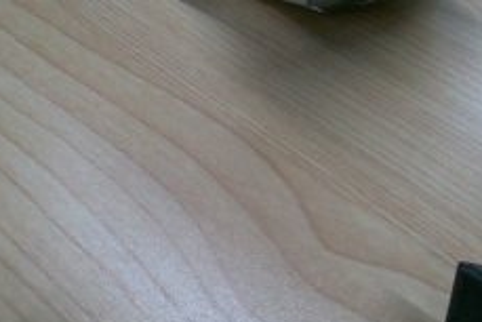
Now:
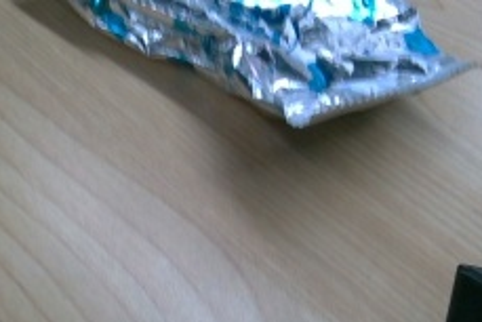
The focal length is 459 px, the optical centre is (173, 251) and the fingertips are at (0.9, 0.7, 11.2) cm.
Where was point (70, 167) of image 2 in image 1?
[78, 71]
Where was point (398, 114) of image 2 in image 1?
[438, 10]
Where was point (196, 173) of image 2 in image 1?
[220, 74]
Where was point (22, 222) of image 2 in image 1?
[25, 127]
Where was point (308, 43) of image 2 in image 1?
out of view
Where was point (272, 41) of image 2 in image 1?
out of view
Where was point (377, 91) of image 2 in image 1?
out of view
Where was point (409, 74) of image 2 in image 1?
out of view
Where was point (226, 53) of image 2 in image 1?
out of view
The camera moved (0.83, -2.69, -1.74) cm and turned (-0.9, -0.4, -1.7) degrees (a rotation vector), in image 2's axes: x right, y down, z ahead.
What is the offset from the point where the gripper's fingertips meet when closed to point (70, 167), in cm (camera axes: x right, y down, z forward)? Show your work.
Same point in image 1: (78, 71)
Lens distortion: small
Without the rotation = (78, 71) rotated by (0.9, 0.4, 1.7) degrees = (86, 60)
Parallax in y = 60 - 167 = -107 px
Pixels from centre = 60 - 251 = -191 px
Depth = (focal length · move down - pixels from centre · move ahead) / parallax = (459 · (-2.69) - (-191) · (-1.74)) / (-107) = (-1234.71 - 332.34) / (-107) = -1567.05 / (-107) = 14.6 cm
Right of the camera = (x - centre x) · depth / focal length = (70 - 173) · 14.6 / 459 = -3.3 cm
Down from the camera = (y - centre y) · depth / focal length = (167 - 251) · 14.6 / 459 = -2.7 cm
From the fingertips = (right, down, depth) - fingertips = (-3.3, -2.7, 14.6) - (0.9, 0.7, 11.2) = (-4.2, -3.4, 3.4) cm
Between the fingers? no
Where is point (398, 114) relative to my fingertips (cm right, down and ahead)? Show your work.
Same point in image 1: (438, 10)
Lens distortion: small
Without the rotation = (438, 10) rotated by (0.9, 0.4, 1.7) degrees = (452, 8)
Parallax in y = 8 - 114 = -106 px
Pixels from centre = 8 - 251 = -243 px
Depth = (focal length · move down - pixels from centre · move ahead) / parallax = (459 · (-2.69) - (-243) · (-1.74)) / (-106) = (-1234.71 - 422.82) / (-106) = -1657.53 / (-106) = 15.6 cm
Right of the camera = (x - centre x) · depth / focal length = (398 - 173) · 15.6 / 459 = 7.6 cm
Down from the camera = (y - centre y) · depth / focal length = (114 - 251) · 15.6 / 459 = -4.7 cm
From the fingertips = (right, down, depth) - fingertips = (7.6, -4.7, 15.6) - (0.9, 0.7, 11.2) = (6.7, -5.4, 4.4) cm
Between the fingers? no
